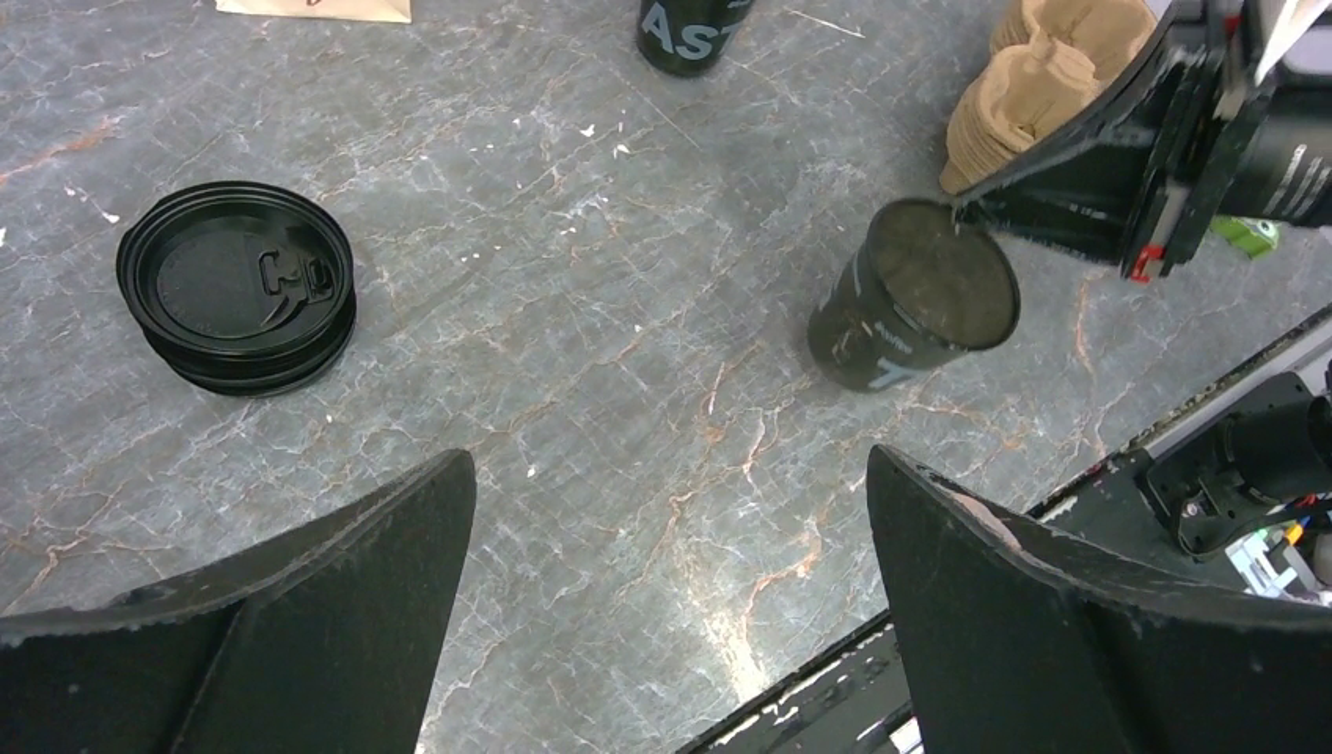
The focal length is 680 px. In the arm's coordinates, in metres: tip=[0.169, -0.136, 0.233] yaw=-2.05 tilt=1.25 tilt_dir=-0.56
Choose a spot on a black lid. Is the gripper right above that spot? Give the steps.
Black lid: pixel (233, 259)
Going straight down, the gripper lands at: (567, 562)
Gap right in the image ≈ -0.168 m
Gap up in the image ≈ 0.129 m
Image right, in the arm's axes = (cos(yaw), sin(yaw)) = (cos(-2.05), sin(-2.05)) = (-0.461, -0.887)
Image up, in the arm's axes = (-sin(yaw), cos(yaw)) = (0.887, -0.461)
Move = gap right · image right + gap up · image up = -0.168 · (-0.461, -0.887) + 0.129 · (0.887, -0.461) = (0.192, 0.090) m
Target = tip + move = (0.169, -0.136) + (0.192, 0.090) = (0.361, -0.046) m
Distance to move = √(0.192² + 0.090²) = 0.212 m
Lined up (within 0.02 m)? 0.212 ≥ 0.02, so no
